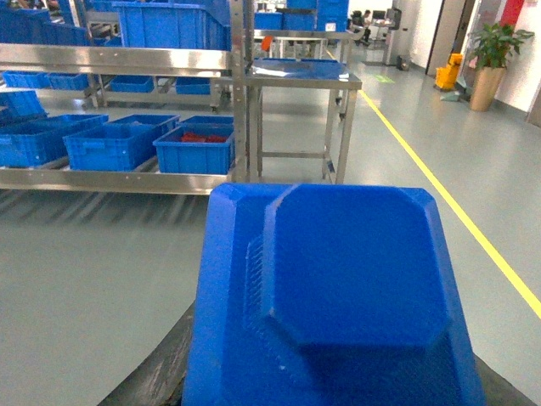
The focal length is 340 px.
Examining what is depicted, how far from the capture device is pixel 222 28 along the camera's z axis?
165.6 cm

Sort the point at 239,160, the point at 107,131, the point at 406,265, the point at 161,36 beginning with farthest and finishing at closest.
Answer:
1. the point at 107,131
2. the point at 239,160
3. the point at 161,36
4. the point at 406,265

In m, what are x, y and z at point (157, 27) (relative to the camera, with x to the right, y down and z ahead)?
(-0.440, -0.686, 1.364)

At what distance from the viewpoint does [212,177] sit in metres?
1.68

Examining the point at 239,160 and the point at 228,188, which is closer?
the point at 228,188

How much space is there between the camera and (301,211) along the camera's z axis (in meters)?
0.06

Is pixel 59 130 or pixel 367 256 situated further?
pixel 59 130

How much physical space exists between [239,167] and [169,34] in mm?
676

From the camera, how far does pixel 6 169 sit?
1.66 metres

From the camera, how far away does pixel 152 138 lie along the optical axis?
1.94m

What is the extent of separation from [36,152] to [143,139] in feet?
1.65

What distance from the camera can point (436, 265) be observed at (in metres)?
0.06

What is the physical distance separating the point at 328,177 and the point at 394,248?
2.48 meters

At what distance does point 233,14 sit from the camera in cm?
142.2

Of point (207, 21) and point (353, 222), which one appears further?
point (207, 21)

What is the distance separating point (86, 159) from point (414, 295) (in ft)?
6.16

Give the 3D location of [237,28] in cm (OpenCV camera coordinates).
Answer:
(-13.7, -73.1, 145.3)

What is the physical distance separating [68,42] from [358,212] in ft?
7.98

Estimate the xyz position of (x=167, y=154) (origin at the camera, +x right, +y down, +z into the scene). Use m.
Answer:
(-0.488, -0.232, 1.654)

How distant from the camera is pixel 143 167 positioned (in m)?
1.73

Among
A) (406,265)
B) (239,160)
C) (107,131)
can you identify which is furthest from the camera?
(107,131)

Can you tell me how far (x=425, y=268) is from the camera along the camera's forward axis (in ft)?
0.20

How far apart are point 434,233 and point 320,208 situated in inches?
0.87
